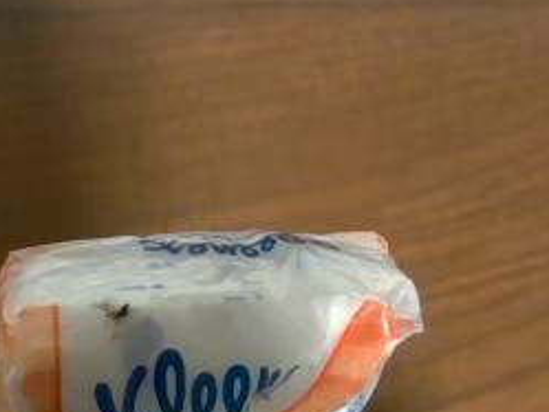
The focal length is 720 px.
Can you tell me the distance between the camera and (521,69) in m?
0.315

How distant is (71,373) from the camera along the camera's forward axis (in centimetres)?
7.4

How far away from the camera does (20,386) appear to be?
0.075 meters

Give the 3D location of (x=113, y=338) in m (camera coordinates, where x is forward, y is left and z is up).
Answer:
(0.075, 0.017, -0.014)

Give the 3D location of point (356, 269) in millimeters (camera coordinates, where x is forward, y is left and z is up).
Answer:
(96, -10, -8)

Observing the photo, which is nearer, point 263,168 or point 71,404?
point 71,404

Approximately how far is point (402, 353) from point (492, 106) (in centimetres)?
10.9

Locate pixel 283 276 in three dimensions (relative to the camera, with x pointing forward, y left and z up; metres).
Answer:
(0.089, -0.001, -0.009)

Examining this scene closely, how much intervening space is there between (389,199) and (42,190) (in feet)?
0.408

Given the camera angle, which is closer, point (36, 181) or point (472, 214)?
point (36, 181)

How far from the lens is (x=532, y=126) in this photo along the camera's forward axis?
310mm

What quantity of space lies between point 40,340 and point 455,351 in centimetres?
21.3

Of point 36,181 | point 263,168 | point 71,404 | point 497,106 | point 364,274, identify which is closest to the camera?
point 71,404

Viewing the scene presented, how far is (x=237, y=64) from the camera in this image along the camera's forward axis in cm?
25.0

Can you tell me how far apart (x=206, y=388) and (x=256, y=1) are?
205 millimetres

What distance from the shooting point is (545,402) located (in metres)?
0.279

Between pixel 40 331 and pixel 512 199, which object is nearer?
pixel 40 331

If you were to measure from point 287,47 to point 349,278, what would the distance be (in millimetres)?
181

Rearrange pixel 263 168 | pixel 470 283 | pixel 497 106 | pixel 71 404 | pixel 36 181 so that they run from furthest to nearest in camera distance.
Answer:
pixel 497 106 → pixel 470 283 → pixel 263 168 → pixel 36 181 → pixel 71 404

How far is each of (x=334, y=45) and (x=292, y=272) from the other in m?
0.195

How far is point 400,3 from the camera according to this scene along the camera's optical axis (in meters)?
0.293

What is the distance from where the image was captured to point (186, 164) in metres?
0.232

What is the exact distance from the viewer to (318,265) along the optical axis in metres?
0.093
